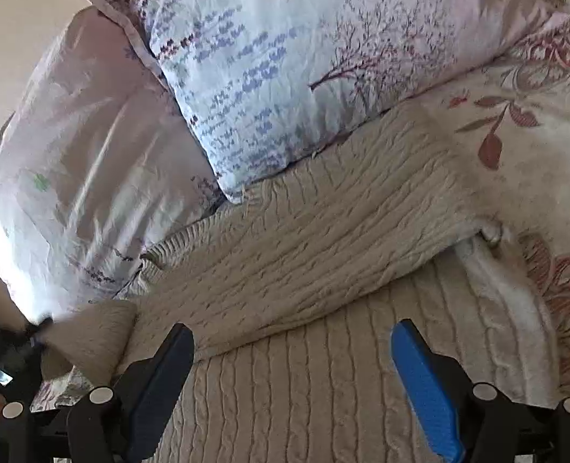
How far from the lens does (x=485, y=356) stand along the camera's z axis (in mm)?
113

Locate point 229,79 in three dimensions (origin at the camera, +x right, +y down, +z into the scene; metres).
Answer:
(-0.055, -0.149, 0.302)

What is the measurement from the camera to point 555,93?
0.177 meters

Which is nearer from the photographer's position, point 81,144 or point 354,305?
point 354,305

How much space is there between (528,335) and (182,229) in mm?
379

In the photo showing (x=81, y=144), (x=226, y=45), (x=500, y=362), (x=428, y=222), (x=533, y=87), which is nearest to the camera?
(x=500, y=362)

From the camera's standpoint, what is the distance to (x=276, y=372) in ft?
0.618

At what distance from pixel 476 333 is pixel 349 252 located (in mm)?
99

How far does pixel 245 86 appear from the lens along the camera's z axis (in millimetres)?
298

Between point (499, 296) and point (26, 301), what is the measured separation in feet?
2.139

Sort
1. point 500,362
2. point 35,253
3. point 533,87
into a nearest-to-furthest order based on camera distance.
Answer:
point 500,362, point 533,87, point 35,253

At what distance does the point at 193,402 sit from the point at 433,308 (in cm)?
18.3

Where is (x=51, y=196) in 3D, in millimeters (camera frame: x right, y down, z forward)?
(-302, -47, 357)

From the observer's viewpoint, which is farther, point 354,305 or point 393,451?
point 354,305

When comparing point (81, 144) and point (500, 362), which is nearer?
point (500, 362)

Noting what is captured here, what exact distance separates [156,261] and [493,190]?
39.0 cm

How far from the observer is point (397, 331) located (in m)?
0.107

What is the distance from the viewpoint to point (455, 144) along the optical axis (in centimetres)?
22.1

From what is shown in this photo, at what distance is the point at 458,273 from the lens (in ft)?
0.491

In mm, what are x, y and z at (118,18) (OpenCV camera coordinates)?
(-207, -264, 315)

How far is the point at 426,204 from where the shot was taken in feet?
0.584

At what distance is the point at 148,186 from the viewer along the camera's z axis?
375 millimetres
